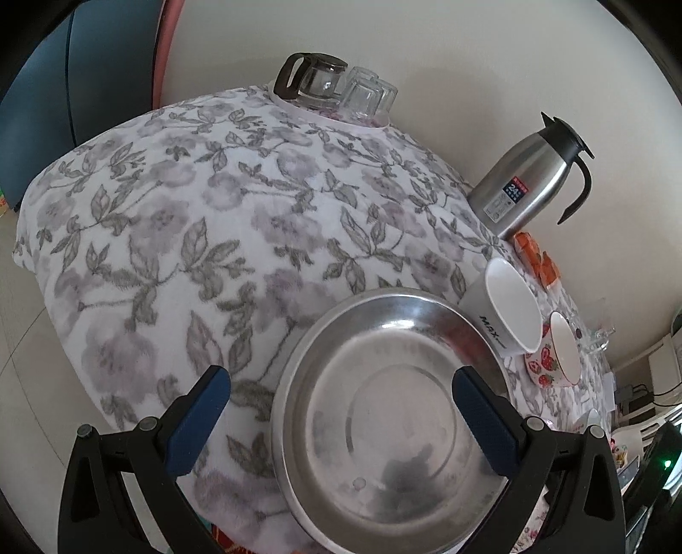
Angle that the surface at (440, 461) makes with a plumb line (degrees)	90°
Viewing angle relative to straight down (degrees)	39°
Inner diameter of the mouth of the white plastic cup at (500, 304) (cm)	10.7cm
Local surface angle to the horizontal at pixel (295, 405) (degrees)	60°
